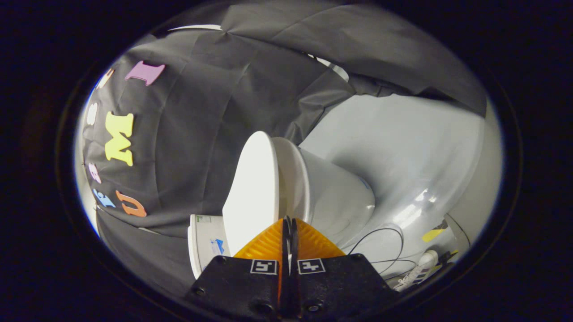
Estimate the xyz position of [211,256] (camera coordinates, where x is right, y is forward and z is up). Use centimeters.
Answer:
(-28.5, 34.5, -38.9)

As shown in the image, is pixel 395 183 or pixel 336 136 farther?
pixel 336 136

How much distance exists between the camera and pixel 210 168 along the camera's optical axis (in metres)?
0.897

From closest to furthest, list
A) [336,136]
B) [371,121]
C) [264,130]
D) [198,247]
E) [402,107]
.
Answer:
1. [198,247]
2. [402,107]
3. [371,121]
4. [336,136]
5. [264,130]

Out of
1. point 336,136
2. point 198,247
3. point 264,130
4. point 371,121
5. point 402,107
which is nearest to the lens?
point 198,247

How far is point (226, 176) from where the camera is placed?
1000mm

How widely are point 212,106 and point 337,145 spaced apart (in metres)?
0.769

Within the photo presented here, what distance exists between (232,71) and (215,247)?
0.994 metres

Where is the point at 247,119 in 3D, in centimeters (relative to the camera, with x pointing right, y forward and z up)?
(-28.1, 87.8, 33.0)

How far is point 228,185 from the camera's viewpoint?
104.6 centimetres

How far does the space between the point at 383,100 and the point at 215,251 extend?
1.058 meters

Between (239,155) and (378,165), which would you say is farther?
(239,155)

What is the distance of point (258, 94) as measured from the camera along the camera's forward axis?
2.542ft

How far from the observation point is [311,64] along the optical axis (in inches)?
24.56

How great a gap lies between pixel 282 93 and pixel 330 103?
1.035ft

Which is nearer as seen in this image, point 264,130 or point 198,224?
point 198,224

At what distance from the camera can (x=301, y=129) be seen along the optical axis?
3.240 feet

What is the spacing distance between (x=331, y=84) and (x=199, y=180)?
1.146m

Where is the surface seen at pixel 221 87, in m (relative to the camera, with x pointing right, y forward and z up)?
(-0.407, 0.661, 0.510)

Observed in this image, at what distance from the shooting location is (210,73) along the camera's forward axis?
1.831ft

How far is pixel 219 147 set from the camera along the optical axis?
34.29 inches

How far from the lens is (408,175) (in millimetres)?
368

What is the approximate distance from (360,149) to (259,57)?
0.767 meters
